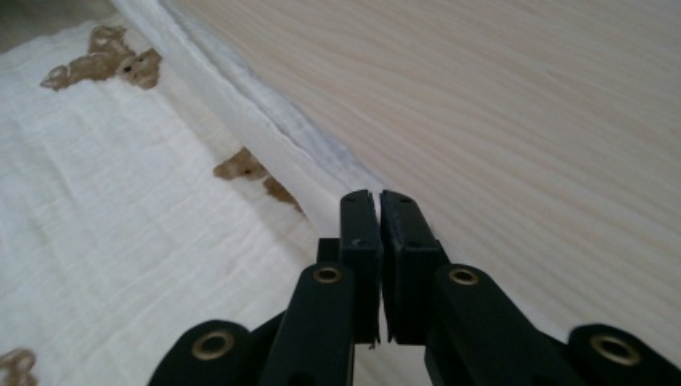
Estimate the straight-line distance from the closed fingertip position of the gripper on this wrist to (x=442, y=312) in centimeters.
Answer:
5.0

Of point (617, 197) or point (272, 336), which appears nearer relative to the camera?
point (272, 336)

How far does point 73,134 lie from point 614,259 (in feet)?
0.933

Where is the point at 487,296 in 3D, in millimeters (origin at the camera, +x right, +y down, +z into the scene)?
(27, 19, 63)

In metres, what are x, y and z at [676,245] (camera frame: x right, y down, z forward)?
(0.152, 0.023, 0.156)

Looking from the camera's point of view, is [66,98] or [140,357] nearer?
[140,357]

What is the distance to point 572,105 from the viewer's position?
0.202m

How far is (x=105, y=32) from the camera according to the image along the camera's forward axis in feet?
0.807

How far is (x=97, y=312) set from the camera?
145mm

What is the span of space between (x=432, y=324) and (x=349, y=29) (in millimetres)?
221

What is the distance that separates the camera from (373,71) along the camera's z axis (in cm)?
22.0

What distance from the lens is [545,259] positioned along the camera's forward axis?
0.505 ft

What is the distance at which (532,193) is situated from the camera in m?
0.172

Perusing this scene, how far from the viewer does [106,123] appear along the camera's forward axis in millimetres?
201

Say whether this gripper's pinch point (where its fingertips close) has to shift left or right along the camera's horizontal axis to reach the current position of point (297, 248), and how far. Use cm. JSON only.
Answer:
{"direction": "left", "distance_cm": 2.8}

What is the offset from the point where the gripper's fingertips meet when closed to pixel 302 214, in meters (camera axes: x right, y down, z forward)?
(-0.026, 0.002, 0.056)

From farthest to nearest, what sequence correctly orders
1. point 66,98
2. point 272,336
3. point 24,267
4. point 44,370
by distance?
point 66,98 > point 24,267 > point 44,370 > point 272,336

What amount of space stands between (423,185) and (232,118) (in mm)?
110

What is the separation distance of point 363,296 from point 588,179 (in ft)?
0.521

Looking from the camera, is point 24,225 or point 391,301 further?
point 24,225

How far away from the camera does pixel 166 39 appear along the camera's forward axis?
22.0cm

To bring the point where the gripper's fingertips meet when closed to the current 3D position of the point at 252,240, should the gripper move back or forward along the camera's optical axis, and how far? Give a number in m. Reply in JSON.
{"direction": "forward", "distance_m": 0.049}

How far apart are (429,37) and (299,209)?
154 millimetres

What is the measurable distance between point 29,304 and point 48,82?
0.148 m

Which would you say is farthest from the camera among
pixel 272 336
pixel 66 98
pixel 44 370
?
pixel 66 98

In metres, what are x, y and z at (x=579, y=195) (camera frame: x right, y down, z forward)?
(0.118, 0.001, 0.170)

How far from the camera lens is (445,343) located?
0.066 m
